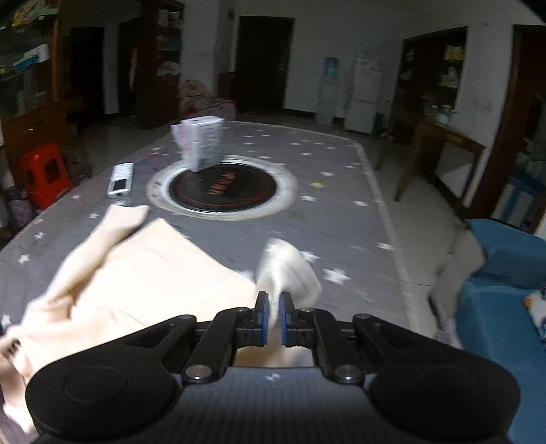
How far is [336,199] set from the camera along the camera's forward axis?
0.517 metres

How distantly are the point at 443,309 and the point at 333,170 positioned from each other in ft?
3.027

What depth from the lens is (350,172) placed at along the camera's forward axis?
65.3 centimetres

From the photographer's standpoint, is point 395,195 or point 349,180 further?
point 395,195

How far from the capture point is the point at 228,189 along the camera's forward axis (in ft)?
1.695

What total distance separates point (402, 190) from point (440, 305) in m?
1.304

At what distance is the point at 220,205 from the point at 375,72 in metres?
4.441

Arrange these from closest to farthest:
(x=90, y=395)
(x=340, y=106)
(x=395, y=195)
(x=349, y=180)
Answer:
(x=90, y=395), (x=349, y=180), (x=395, y=195), (x=340, y=106)

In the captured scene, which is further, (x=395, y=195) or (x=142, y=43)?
(x=142, y=43)

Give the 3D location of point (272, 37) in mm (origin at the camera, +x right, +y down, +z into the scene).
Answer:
(-6, -3642, 3615)

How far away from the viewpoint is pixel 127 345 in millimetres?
61

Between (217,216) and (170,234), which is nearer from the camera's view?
(170,234)

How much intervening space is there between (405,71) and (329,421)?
16.544 feet

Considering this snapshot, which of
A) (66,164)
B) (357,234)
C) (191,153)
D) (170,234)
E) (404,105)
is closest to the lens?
(170,234)

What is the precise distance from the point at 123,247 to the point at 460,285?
122.4cm

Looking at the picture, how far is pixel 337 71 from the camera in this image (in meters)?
3.809

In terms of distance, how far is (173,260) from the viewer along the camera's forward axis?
0.320 m

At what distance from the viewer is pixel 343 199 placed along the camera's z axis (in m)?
0.524

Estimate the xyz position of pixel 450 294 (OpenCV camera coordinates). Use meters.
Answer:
(0.844, 0.278, 0.968)

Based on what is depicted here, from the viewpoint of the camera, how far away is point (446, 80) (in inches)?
88.93

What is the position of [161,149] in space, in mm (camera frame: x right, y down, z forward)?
(-339, -265, 688)

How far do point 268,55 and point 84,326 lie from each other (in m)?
5.012

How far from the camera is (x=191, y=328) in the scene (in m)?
0.082
